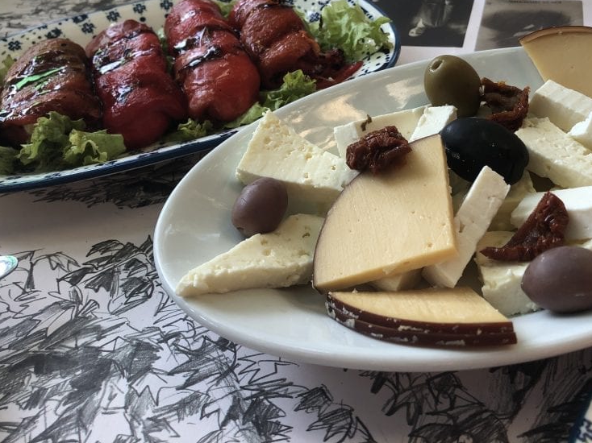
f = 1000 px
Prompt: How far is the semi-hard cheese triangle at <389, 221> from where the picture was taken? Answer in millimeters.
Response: The camera is 446 millimeters from the semi-hard cheese triangle at <389, 221>.

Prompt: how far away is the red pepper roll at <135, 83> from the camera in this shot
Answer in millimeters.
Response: It's 591 millimeters away.

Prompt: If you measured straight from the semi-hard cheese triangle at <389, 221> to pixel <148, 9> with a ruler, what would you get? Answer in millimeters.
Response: 325 millimeters

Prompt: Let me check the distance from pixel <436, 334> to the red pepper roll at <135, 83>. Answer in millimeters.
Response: My estimate is 275 millimeters.

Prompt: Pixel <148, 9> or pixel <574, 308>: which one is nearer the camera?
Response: Pixel <574, 308> is closer to the camera.

